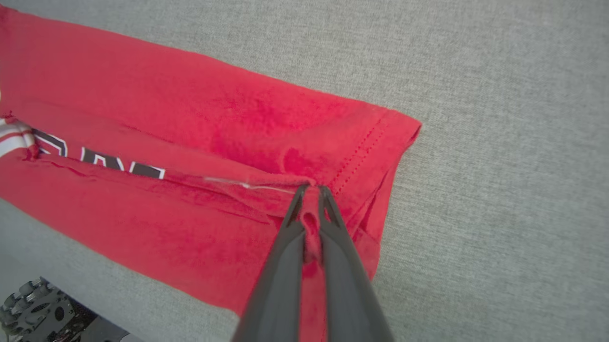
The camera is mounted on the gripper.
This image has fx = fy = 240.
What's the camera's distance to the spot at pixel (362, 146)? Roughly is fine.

5 inches

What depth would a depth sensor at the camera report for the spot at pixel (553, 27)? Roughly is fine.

5 inches

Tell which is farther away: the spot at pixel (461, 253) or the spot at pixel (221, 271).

The spot at pixel (221, 271)

